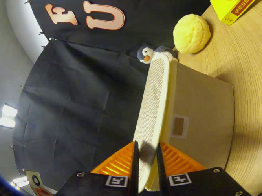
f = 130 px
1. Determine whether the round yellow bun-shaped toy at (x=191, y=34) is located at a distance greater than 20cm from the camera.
yep
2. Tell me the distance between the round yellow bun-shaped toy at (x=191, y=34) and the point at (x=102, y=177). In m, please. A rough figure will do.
0.44m
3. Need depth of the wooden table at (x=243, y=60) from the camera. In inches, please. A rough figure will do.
8in
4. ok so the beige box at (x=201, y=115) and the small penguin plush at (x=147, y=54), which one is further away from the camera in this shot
the small penguin plush
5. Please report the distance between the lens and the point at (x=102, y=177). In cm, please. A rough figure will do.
7cm
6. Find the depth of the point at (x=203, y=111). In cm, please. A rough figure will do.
18cm
